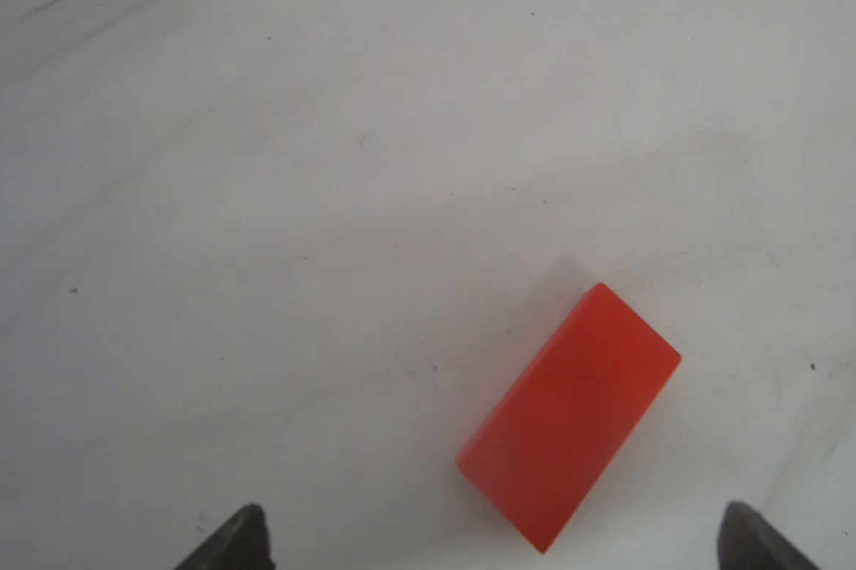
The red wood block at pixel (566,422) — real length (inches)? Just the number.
2.4
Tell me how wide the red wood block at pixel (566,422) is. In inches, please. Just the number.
1.2
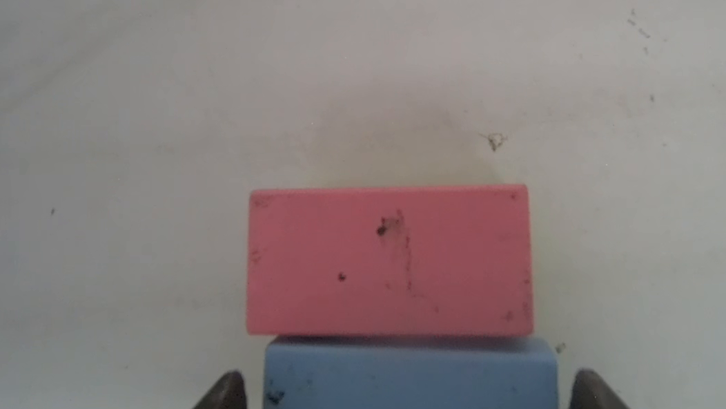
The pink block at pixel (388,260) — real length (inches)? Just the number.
2.4
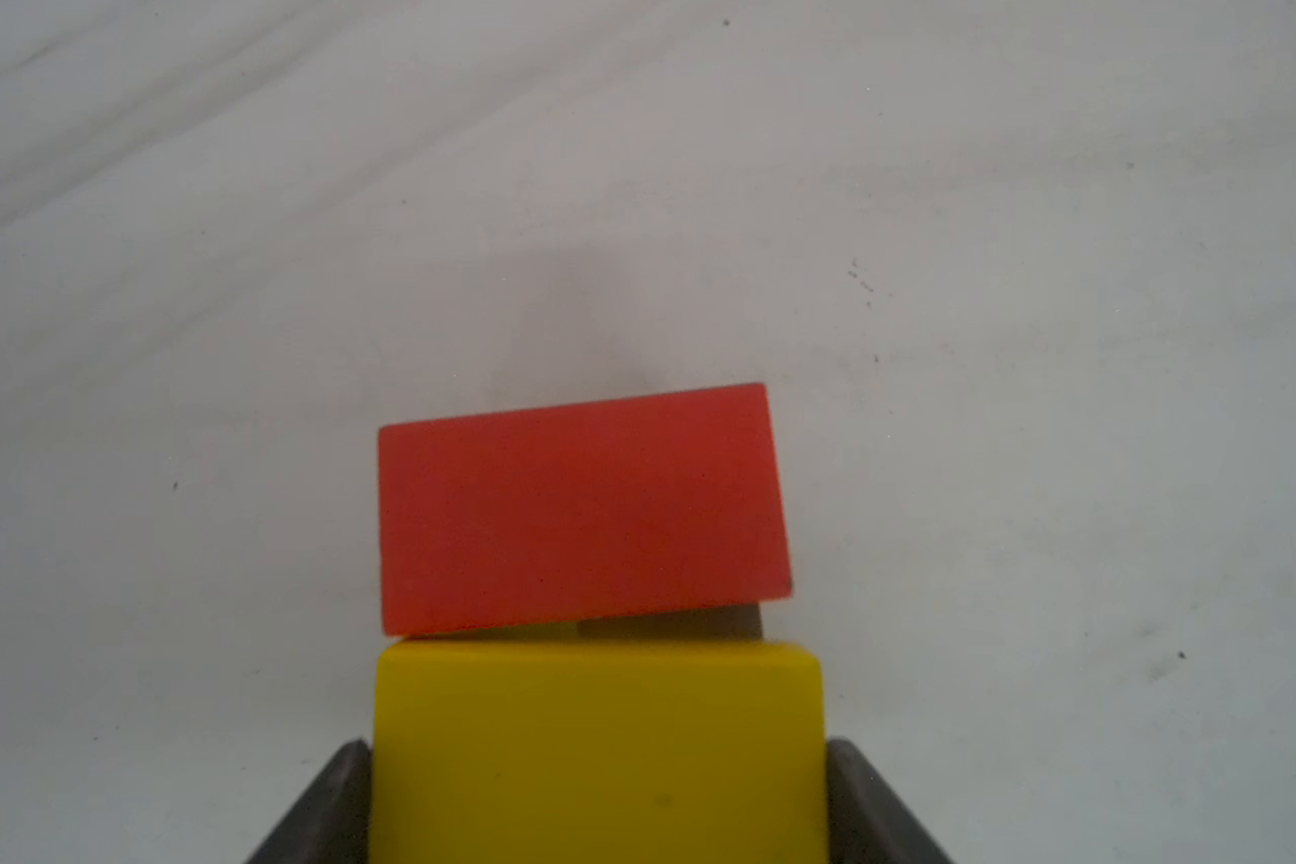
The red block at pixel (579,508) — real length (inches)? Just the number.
2.4
